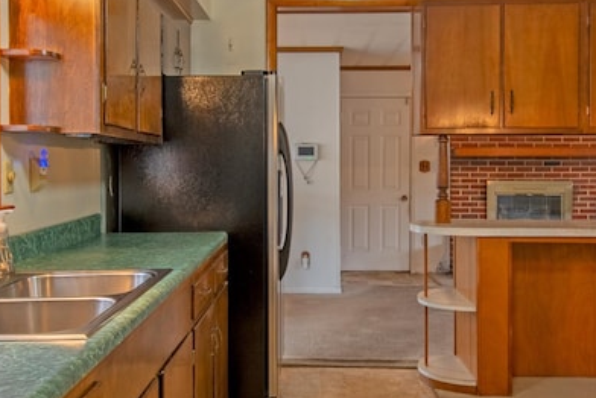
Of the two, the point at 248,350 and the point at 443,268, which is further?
the point at 443,268

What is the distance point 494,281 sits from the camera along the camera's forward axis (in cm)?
319

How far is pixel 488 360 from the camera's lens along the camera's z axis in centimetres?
322

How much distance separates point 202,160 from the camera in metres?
2.86

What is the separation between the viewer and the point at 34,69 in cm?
201

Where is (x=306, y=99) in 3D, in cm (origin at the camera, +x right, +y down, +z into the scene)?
(8, -99, 591)

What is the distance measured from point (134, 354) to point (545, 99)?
2975mm

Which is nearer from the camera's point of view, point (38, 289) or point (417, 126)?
point (38, 289)

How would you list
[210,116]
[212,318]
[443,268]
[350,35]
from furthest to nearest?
[443,268], [350,35], [210,116], [212,318]

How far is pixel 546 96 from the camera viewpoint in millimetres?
3532

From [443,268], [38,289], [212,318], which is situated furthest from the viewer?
[443,268]

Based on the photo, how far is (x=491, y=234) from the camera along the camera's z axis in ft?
10.3

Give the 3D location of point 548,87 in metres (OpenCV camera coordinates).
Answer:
(1.48, -0.66, 3.53)

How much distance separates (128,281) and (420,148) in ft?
17.5

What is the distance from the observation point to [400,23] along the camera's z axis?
4.97 m

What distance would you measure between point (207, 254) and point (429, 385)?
5.70 feet

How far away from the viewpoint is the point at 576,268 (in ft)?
11.4

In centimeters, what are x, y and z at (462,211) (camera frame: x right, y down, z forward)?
(163, 12, 592)

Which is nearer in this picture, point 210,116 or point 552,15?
point 210,116

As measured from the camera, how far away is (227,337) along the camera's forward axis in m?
2.81

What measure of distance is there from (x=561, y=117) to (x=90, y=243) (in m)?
2.72

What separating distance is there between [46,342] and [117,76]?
128 cm

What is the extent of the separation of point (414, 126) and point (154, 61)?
65.6 inches
